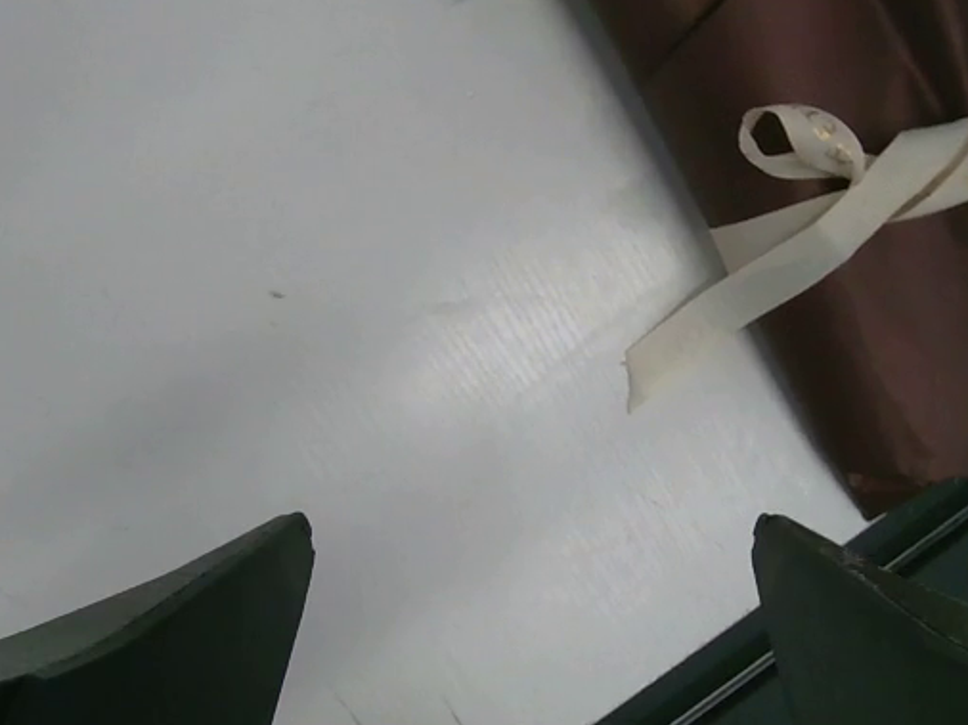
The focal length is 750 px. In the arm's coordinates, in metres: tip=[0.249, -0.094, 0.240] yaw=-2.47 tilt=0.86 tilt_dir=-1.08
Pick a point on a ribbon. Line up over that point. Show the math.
Ribbon: at (936, 169)
Going straight down, the gripper lands at: (474, 474)
Error right in the image ≈ 0.194 m
Error up in the image ≈ 0.137 m
Image right, in the arm's axes = (cos(yaw), sin(yaw)) = (cos(-2.47), sin(-2.47)) = (-0.783, -0.622)
Image up, in the arm's axes = (-sin(yaw), cos(yaw)) = (0.622, -0.783)
Move = error right × image right + error up × image up = 0.194 × (-0.783, -0.622) + 0.137 × (0.622, -0.783) = (-0.067, -0.228) m
Goal = tip + move = (0.249, -0.094) + (-0.067, -0.228) = (0.182, -0.322) m
Length of the move = √((-0.067)² + (-0.228)²) = 0.238 m
Lined up to begin with (within 0.02 m)? 0.238 ≥ 0.02, so no
